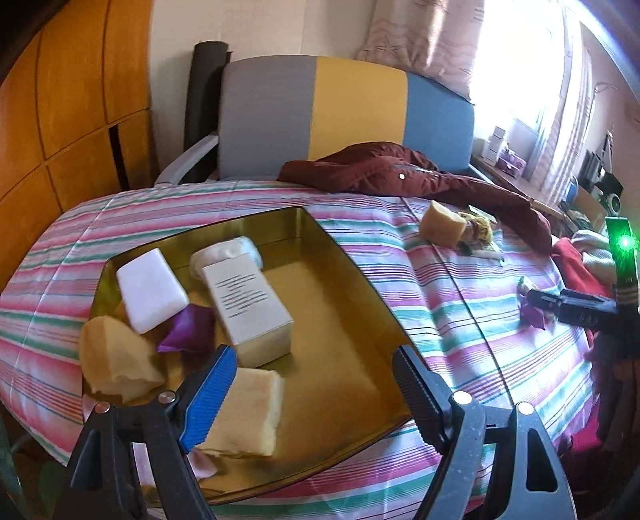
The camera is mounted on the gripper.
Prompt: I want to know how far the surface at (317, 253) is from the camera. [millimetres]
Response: Depth: 314 millimetres.

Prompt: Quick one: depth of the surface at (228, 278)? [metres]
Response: Around 0.218 metres.

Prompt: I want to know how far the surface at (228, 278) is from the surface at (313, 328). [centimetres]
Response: 9.9 centimetres or so.

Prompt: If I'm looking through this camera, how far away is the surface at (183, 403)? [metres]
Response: I'd estimate 0.069 metres.

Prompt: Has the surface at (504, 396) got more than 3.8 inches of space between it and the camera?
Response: yes

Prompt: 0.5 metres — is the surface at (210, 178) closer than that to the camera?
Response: no

